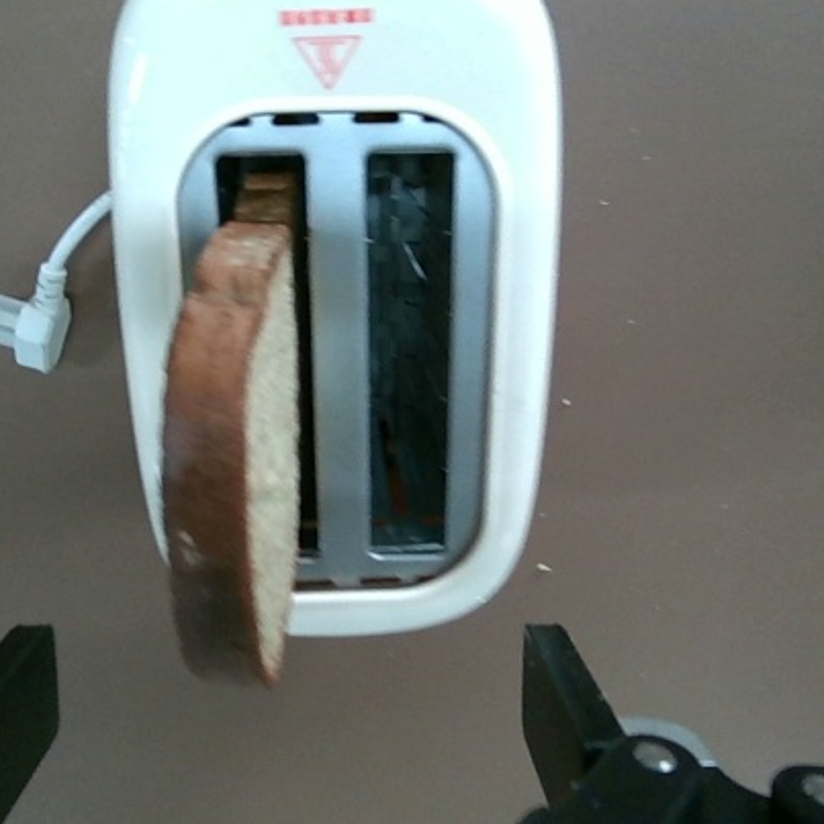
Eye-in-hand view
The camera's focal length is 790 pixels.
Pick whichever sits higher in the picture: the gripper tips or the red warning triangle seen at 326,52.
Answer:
the red warning triangle seen at 326,52
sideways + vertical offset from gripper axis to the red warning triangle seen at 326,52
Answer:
right by 0.2 inches, up by 5.2 inches
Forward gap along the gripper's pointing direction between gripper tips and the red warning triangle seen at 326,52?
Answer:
approx. 2.1 inches
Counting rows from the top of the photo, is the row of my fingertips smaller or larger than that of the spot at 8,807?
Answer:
smaller
